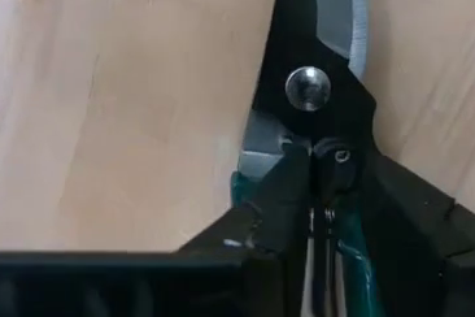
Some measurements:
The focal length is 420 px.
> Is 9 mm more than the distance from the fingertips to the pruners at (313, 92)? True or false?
False
